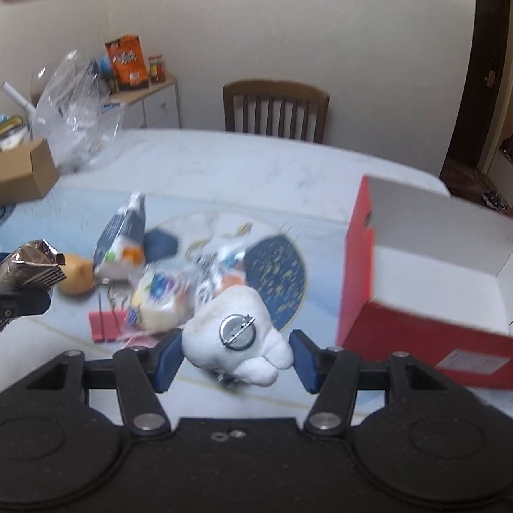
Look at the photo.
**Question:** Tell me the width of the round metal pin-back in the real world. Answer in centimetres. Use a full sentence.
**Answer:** To grasp the round metal pin-back, the gripper must open about 1.7 cm.

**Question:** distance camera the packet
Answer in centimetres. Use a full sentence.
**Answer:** The camera depth at the packet is 16.9 cm.

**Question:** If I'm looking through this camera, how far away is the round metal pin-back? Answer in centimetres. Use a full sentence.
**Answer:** From where the picture was taken, the round metal pin-back is about 13.5 cm away.

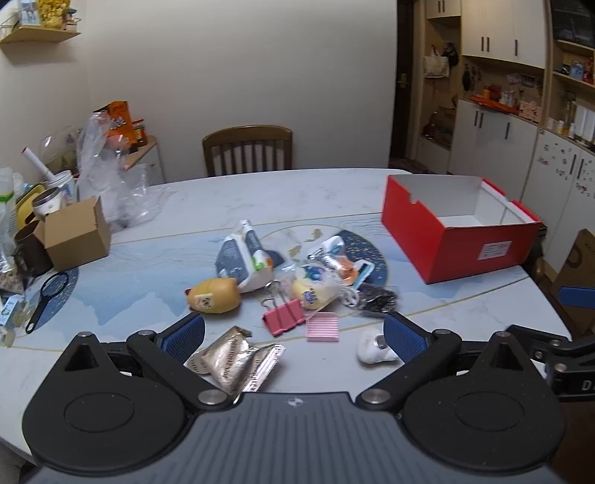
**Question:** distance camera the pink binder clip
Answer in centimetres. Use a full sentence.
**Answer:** The camera depth at the pink binder clip is 35.8 cm.

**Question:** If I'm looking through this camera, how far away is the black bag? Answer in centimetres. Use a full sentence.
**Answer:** From where the picture was taken, the black bag is about 36.6 cm away.

